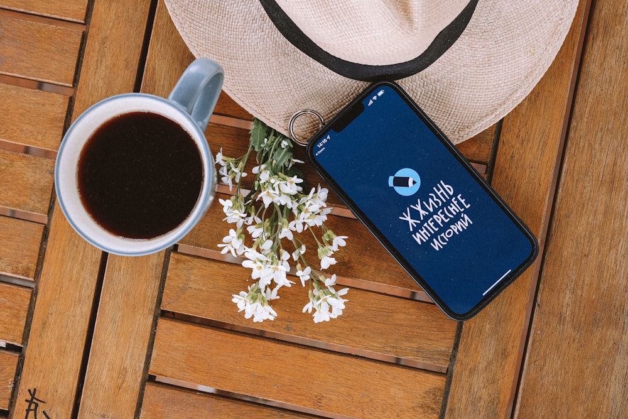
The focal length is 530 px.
From the lens, the blue rim of mug at (188, 221) is about 290 mm away.
For the white ceramic mug at (175, 109) versus the smartphone, the deeper object is the smartphone.
Between the wooden slat at (360, 314) and the white ceramic mug at (175, 109), the distance is 195 mm.
